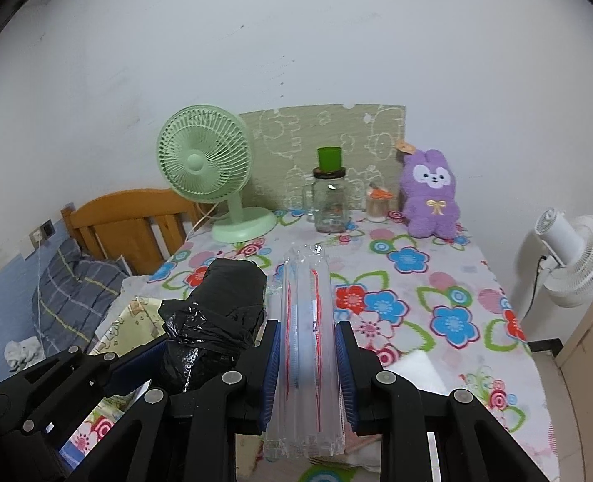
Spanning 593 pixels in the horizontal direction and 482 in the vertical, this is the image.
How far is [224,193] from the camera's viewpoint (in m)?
0.525

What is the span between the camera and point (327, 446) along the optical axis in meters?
0.078

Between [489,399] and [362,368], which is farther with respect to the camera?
[489,399]

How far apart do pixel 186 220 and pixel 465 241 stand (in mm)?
827

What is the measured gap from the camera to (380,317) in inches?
13.65

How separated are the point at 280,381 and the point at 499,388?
30.1 cm

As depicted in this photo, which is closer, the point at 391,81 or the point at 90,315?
the point at 391,81

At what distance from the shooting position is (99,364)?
0.283 ft

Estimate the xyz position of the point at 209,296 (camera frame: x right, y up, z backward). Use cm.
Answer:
(-4.8, -2.9, -13.2)

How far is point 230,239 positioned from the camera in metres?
0.602

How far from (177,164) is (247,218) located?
24.3 cm

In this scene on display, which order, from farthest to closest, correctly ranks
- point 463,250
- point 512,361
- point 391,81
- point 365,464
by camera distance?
point 391,81, point 463,250, point 512,361, point 365,464

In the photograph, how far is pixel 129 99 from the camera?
0.631 metres

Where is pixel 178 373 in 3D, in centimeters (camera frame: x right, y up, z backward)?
(-5.7, -6.2, -10.2)

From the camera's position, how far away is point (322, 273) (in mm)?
132

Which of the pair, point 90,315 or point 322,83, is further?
point 90,315

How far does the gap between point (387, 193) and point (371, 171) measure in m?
0.105

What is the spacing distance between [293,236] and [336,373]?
0.501 m

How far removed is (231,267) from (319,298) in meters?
0.061

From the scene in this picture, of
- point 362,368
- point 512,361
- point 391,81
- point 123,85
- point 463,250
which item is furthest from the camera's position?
point 123,85

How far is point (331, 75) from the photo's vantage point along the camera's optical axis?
1.737 feet

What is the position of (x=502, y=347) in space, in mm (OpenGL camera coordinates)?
(289, -143, -251)

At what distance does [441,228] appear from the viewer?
0.501 m
